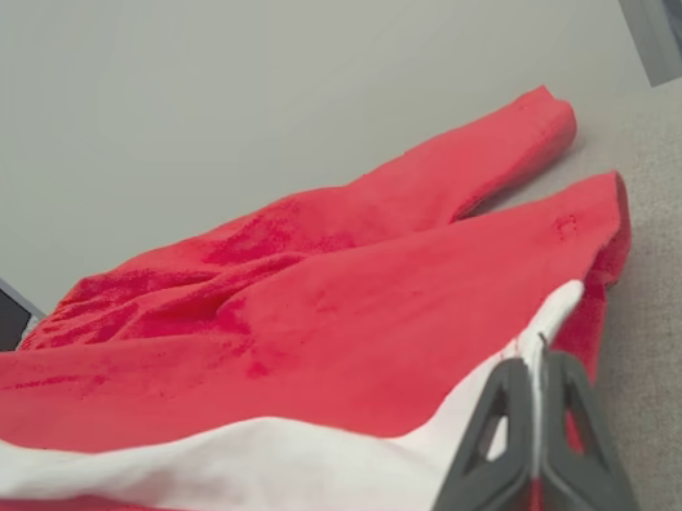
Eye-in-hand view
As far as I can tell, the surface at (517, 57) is 61 cm from the camera.
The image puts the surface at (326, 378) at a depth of 20 cm.
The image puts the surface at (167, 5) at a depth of 72 cm.
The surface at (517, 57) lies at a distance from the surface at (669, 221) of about 46 cm.
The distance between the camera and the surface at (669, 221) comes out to 19 cm.
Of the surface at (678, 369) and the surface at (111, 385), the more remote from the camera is the surface at (111, 385).
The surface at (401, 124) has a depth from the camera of 70 cm.
